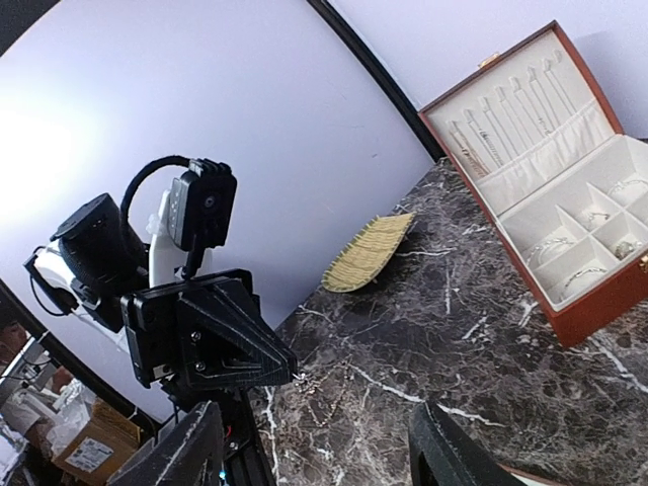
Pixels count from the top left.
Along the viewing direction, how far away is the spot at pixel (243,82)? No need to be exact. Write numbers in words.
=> Seventy centimetres.
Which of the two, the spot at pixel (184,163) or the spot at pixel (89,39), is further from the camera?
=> The spot at pixel (89,39).
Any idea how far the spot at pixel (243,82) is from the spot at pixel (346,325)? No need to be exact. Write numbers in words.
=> Fifty-five centimetres.
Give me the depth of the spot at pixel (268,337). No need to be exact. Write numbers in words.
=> Eighteen centimetres.
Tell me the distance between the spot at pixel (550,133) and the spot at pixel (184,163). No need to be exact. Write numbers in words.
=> Forty-two centimetres.
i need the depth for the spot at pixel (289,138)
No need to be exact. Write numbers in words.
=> Seventy-five centimetres.
